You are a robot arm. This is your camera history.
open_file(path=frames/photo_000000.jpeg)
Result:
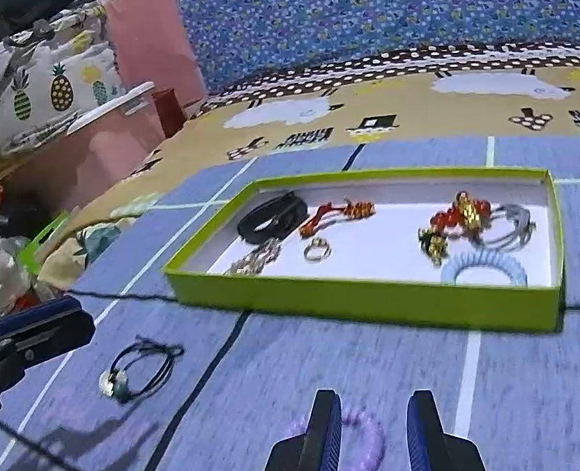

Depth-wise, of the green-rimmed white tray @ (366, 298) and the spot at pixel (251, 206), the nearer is the green-rimmed white tray @ (366, 298).
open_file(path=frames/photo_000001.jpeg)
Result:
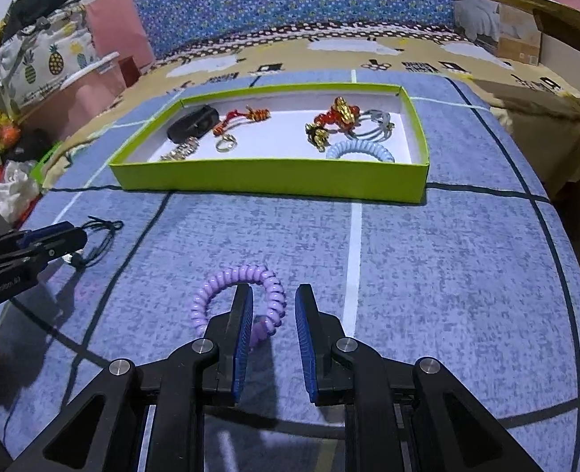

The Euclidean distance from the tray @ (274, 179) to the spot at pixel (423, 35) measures 127.9 centimetres.
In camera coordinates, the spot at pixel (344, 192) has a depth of 18.3 centimetres.
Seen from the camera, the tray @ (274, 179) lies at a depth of 18.9 centimetres.
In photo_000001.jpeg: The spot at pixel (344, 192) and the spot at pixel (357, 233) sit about 3.2 centimetres from each other.
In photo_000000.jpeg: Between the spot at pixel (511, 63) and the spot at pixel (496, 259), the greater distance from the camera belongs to the spot at pixel (511, 63).
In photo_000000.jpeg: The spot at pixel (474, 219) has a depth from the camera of 27.7 centimetres.
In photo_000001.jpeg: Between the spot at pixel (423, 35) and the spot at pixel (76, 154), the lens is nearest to the spot at pixel (76, 154).
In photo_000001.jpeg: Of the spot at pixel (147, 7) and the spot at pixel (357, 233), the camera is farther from the spot at pixel (147, 7).
